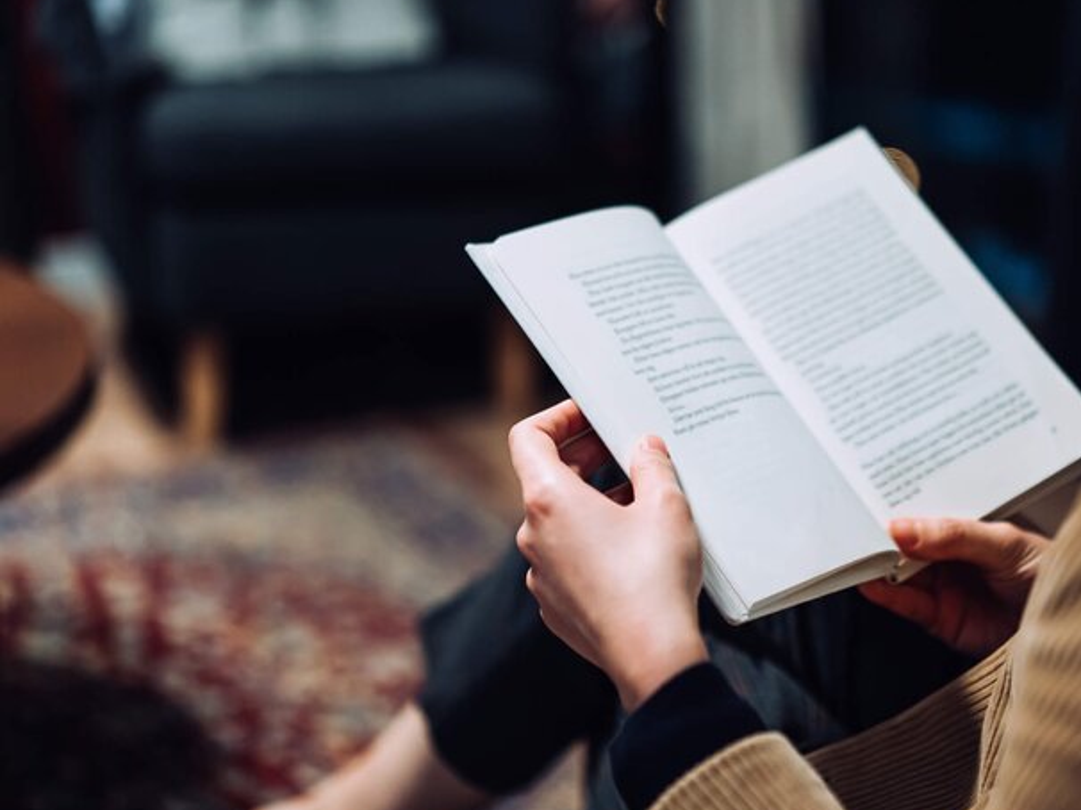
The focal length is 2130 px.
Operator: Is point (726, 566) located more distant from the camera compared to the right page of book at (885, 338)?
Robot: nope
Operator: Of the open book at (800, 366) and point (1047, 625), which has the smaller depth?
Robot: point (1047, 625)
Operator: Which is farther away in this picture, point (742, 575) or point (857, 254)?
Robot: point (857, 254)
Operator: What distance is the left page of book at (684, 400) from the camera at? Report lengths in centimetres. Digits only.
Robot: 90.5
